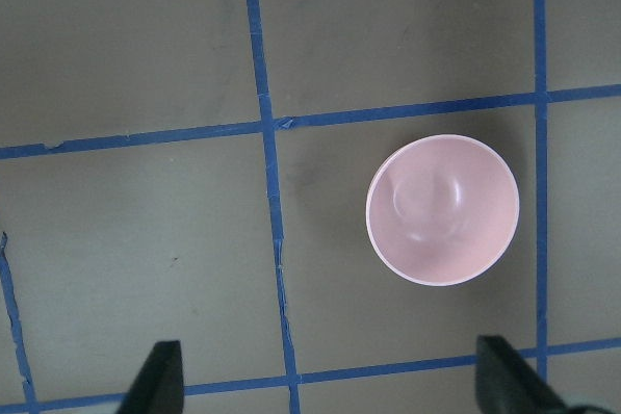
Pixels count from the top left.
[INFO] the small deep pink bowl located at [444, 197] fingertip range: 294 mm
